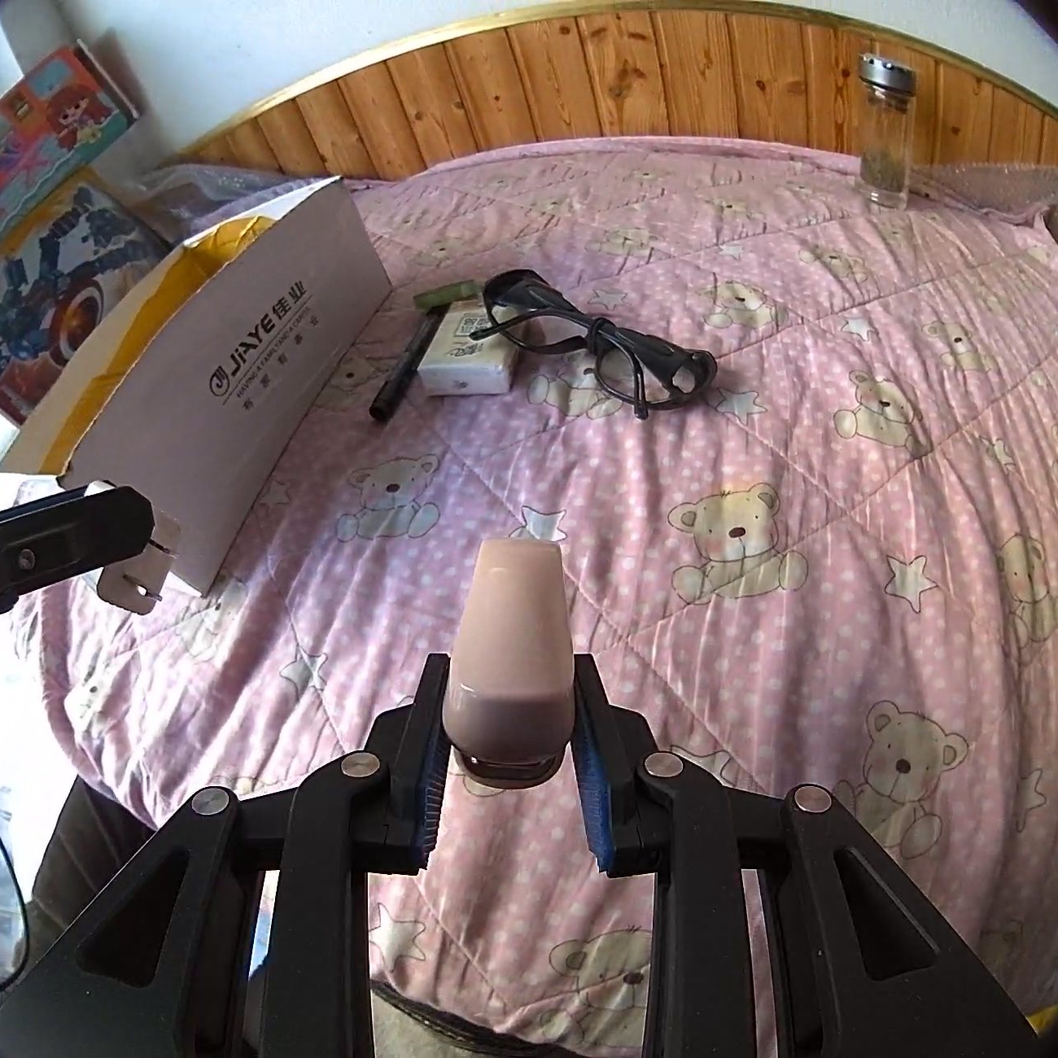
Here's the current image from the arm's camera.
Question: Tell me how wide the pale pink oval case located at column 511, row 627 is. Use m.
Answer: 0.024 m

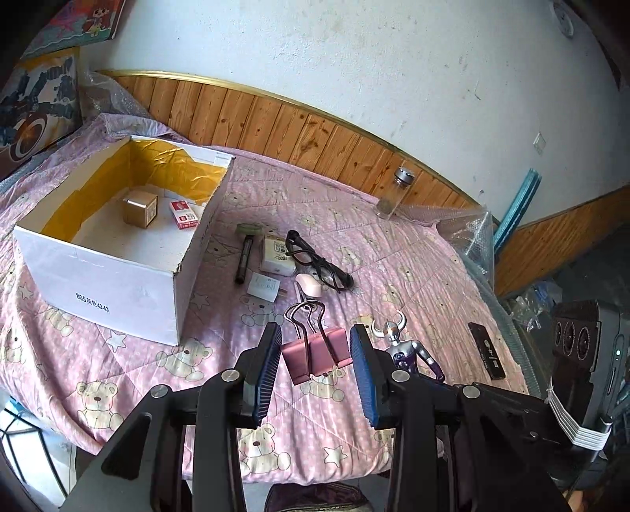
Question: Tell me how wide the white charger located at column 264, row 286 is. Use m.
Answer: 0.043 m

